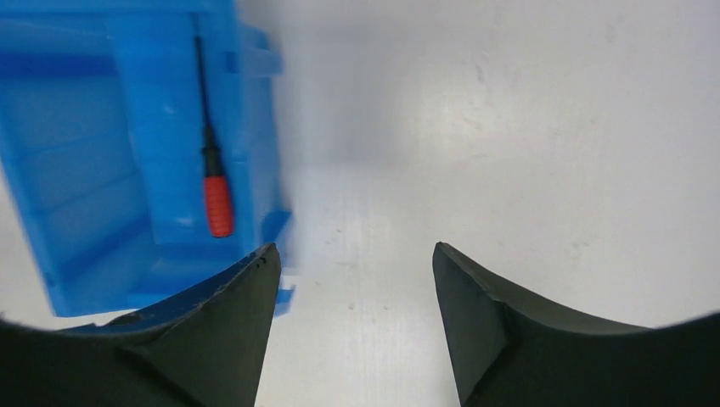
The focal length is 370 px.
Query: The spot at pixel (116, 250) — depth? Give it in mm. No need to be exact.
Result: 300
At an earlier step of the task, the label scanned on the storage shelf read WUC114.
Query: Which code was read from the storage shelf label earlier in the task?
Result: WUC114
Query: In terms of distance from the camera, does the spot at pixel (150, 246) exceed the spot at pixel (307, 58)? Yes or no?
Result: yes
Query: Depth to the bin at pixel (85, 169), please. Give it in mm. No need to be exact.
Result: 267
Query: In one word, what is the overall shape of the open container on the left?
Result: Rectangular
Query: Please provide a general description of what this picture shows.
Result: A blue plastic bin containing a tool with a red handle and a thin dark shaft rests on a pale, marked surface, with two dark gripper fingers visible at the bottom edge.
Query: What's the 3D distance the spot at pixel (694, 172) to the bin at pixel (85, 169)? Give it in mm. No need to be exact.
Result: 497
